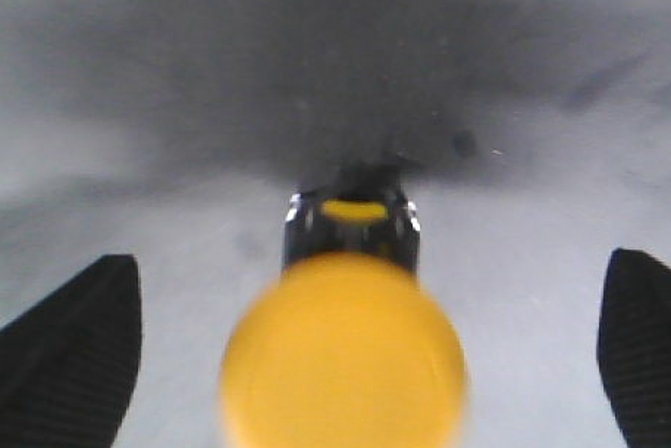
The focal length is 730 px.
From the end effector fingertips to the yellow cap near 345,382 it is 0.6 in.
